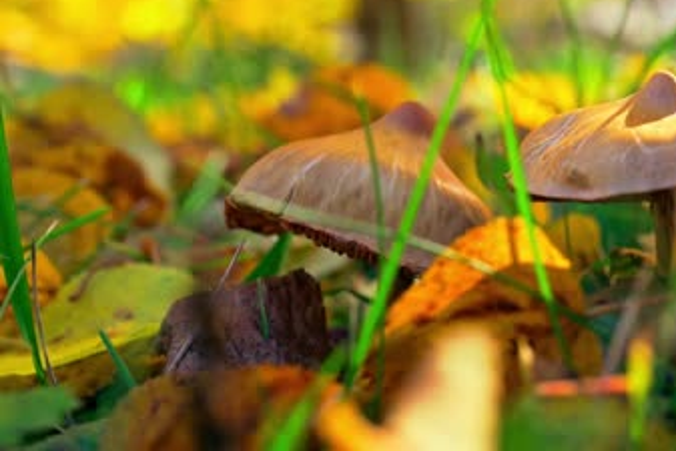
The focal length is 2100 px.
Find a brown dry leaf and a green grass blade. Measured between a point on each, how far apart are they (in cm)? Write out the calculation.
Brown dry leaf: pixel (488, 305), depth ≈ 32.5 cm
Green grass blade: pixel (416, 197), depth ≈ 30.9 cm
Gap across the image ≈ 2.0 cm
Depth gap = 32.5 − 30.9 = 1.6 cm
Distance = √(gap across the image² + depth gap²) = √(2.0² + 1.6²) = 2.6 cm
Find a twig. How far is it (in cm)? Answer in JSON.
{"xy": [39, 319], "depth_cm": 34.8}
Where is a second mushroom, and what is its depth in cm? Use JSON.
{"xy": [666, 149], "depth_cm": 31.3}
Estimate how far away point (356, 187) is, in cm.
36.3
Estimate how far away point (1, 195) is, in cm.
36.1
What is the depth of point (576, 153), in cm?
32.5
